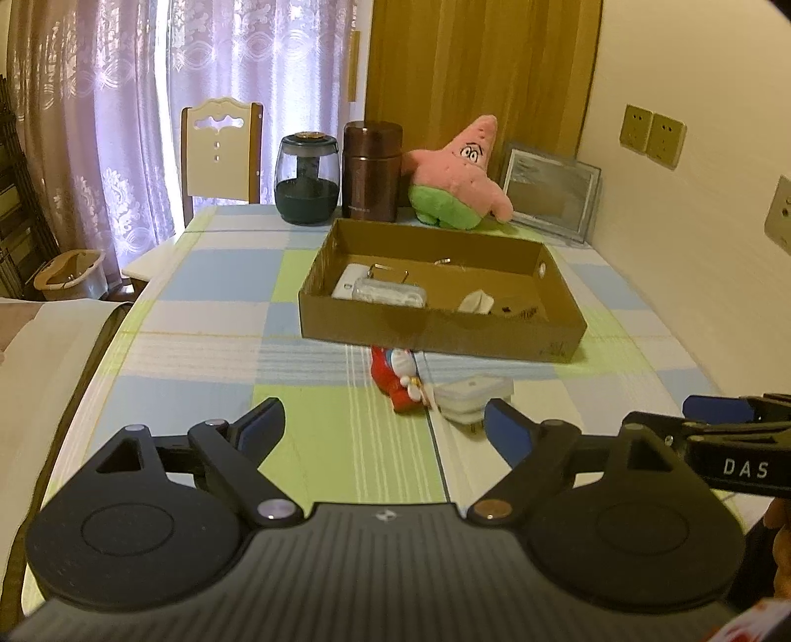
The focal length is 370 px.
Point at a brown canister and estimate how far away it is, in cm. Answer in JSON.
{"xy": [372, 143], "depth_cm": 59.5}
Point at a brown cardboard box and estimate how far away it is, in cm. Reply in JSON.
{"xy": [537, 322], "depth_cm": 38.6}
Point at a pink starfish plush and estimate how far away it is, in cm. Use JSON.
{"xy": [451, 190], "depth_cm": 63.1}
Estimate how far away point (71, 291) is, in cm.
123.4
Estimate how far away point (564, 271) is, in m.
0.61
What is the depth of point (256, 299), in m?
0.48
